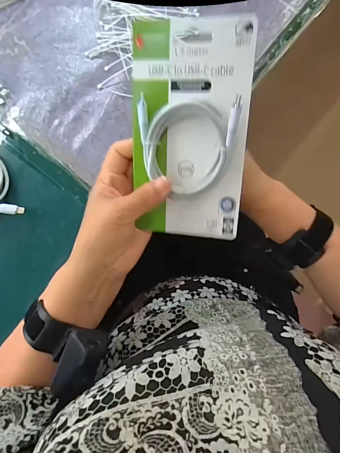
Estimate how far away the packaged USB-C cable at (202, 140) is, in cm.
26.0
